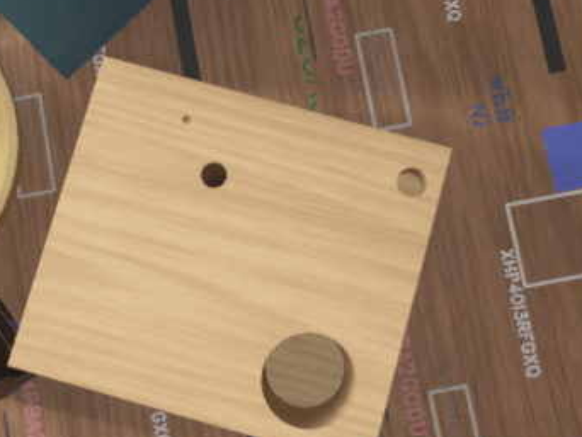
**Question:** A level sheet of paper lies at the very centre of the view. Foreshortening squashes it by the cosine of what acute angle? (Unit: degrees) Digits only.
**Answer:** 7

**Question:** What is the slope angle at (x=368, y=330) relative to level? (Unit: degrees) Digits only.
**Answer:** 0

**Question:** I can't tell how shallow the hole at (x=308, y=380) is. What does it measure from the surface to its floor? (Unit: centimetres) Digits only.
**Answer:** 7

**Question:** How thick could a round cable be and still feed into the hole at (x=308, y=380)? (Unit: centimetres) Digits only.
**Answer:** 4

